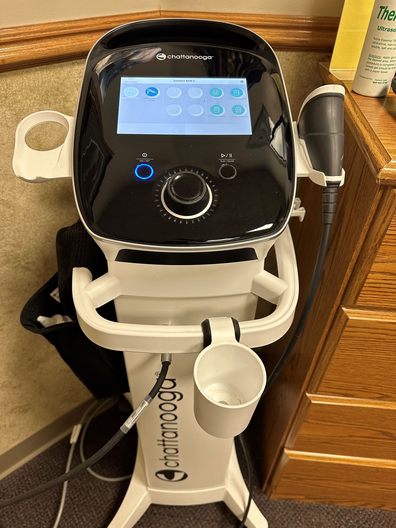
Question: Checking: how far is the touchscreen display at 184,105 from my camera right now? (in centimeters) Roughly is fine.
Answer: approximately 67 centimeters

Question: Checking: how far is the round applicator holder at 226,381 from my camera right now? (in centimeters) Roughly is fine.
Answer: approximately 67 centimeters

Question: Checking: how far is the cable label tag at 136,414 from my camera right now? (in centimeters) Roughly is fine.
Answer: approximately 70 centimeters

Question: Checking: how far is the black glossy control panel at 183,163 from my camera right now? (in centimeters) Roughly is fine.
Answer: approximately 64 centimeters

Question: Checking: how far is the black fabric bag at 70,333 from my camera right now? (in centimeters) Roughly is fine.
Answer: approximately 84 centimeters

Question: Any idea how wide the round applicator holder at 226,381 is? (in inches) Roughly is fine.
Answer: approximately 3 inches

